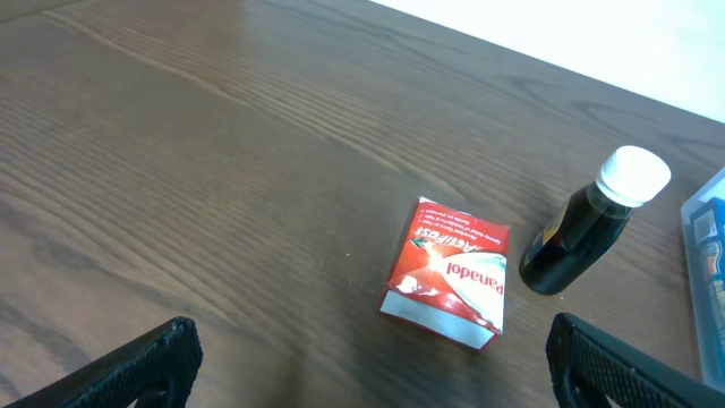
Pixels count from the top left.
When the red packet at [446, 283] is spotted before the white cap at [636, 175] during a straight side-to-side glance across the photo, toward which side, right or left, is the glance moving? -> right
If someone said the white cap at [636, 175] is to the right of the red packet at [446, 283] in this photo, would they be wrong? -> no
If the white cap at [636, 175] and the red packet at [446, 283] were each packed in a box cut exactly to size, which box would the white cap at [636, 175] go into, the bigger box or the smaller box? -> the smaller box
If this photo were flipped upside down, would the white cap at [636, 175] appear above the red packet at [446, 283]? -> no
